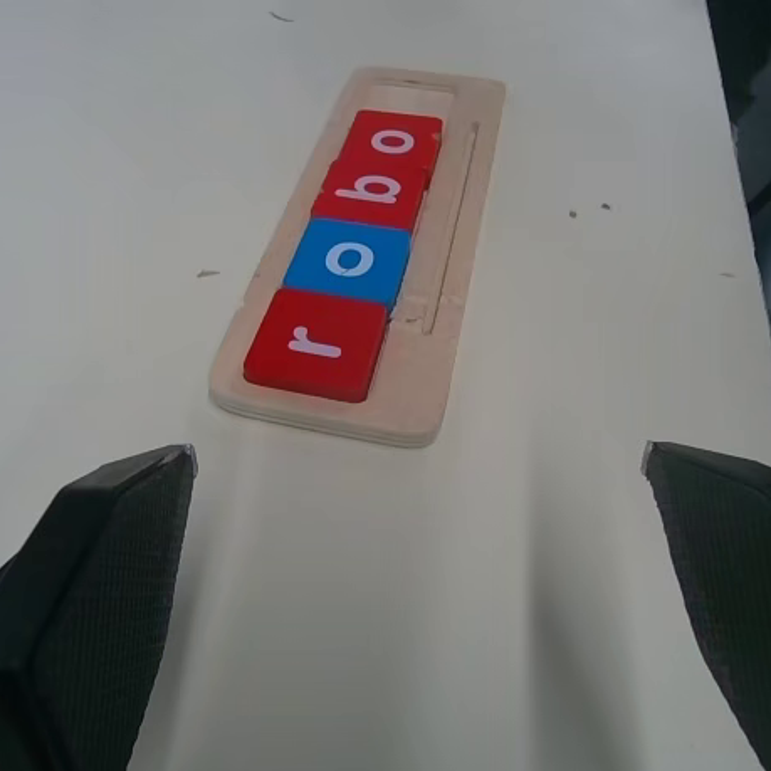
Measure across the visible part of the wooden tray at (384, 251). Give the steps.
True span ≈ 6.1 cm
Edge pixels: (276, 231), (471, 268)
Apparent span = √((471 − 276)² + (268 − 231)²) = 198 px
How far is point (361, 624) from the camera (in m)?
0.144
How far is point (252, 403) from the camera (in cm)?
17.0
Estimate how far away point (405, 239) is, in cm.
19.6
